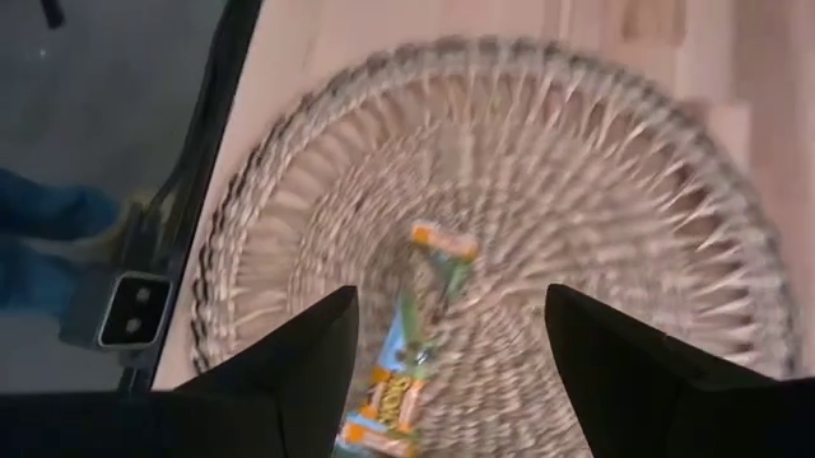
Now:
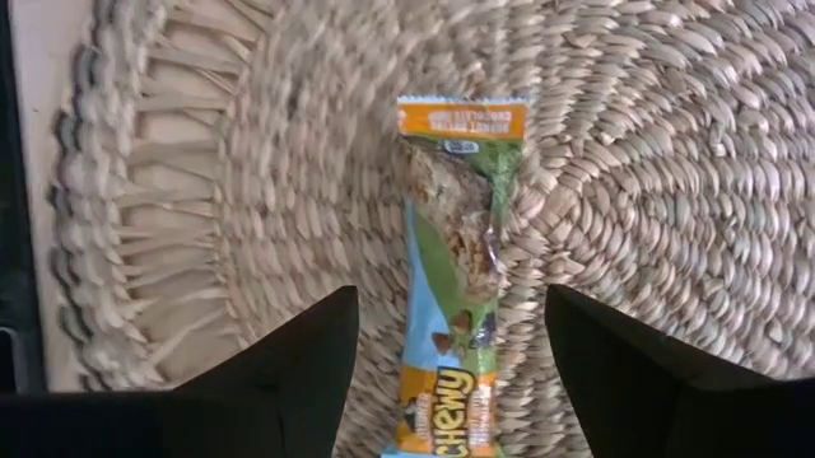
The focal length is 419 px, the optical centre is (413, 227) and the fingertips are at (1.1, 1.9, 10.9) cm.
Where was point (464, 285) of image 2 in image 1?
[419, 327]
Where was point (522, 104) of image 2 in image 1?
[480, 241]
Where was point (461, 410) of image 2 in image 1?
[399, 398]
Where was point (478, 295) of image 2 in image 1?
[426, 335]
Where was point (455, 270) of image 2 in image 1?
[417, 318]
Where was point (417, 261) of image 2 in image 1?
[399, 309]
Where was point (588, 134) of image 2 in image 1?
[514, 268]
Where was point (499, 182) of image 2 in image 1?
[454, 279]
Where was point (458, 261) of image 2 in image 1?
[420, 314]
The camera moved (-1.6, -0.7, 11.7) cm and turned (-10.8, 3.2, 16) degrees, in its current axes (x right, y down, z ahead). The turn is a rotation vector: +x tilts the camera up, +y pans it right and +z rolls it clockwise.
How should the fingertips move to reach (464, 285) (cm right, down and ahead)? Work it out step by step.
Same point in image 1: (419, 327)
Lens distortion: small
Without the rotation = (419, 327) rotated by (10.8, -3.2, -16) degrees = (412, 245)
Parallax in x = 412 − 464 = -52 px
Pixels from centre = 412 − 413 = -1 px
Depth = (focal length × move right − pixels from centre × move ahead) ÷ parallax = (419 × (-1.6) − (-1) × 11.7) ÷ (-52) = (-670.4 − (-11.7)) ÷ (-52) = -658.7 ÷ (-52) = 12.7 cm
Right of the camera = (x − centre x) × depth ÷ focal length = (464 − 413) × 12.7 ÷ 419 = 1.5 cm
Down from the camera = (y − centre y) × depth ÷ focal length = (285 − 227) × 12.7 ÷ 419 = 1.8 cm
Offset = (right, down, depth) − fingertips = (1.5, 1.8, 12.7) − (1.1, 1.9, 10.9) = (0.4, -0.1, 1.8) cm
Is that point where the fingertips would close? no
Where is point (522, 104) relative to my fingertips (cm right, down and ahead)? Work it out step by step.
Same point in image 1: (480, 241)
Lens distortion: small
Without the rotation = (480, 241) rotated by (10.8, -3.2, -16) degrees = (447, 147)
Parallax in x = 447 − 522 = -75 px
Pixels from centre = 447 − 413 = 34 px
Depth = (focal length × move right − pixels from centre × move ahead) ÷ parallax = (419 × (-1.6) − 34 × 11.7) ÷ (-75) = (-670.4 − 397.8) ÷ (-75) = -1068.2 ÷ (-75) = 14.2 cm
Right of the camera = (x − centre x) × depth ÷ focal length = (522 − 413) × 14.2 ÷ 419 = 3.7 cm
Down from the camera = (y − centre y) × depth ÷ focal length = (104 − 227) × 14.2 ÷ 419 = -4.2 cm
Offset = (right, down, depth) − fingertips = (3.7, -4.2, 14.2) − (1.1, 1.9, 10.9) = (2.6, -6.1, 3.3) cm
Is that point where the fingertips would close? no
